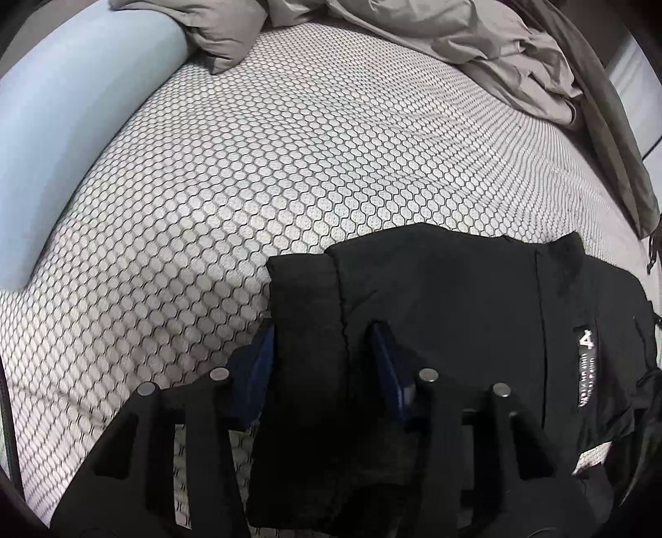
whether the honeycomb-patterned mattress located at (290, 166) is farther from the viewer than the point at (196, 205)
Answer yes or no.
yes
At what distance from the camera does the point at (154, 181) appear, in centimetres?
The depth is 15 cm.
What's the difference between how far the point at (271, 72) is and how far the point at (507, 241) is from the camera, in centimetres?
Just about 9 cm.
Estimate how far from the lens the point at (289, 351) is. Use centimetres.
It's roughly 10 cm from the lens.
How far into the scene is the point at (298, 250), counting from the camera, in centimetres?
It's about 14 cm away.
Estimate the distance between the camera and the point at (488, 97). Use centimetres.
The camera is 30 cm from the point at (488, 97).
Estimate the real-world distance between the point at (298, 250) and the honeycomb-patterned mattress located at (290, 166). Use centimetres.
Best guess: 7 cm.
